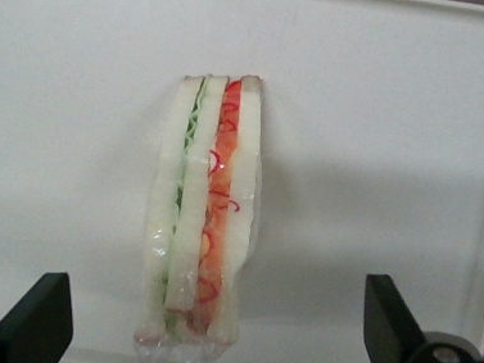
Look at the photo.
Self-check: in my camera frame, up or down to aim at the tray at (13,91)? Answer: Up
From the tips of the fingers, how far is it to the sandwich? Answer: 0.072 metres
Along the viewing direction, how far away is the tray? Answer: 0.293 metres
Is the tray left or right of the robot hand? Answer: Left
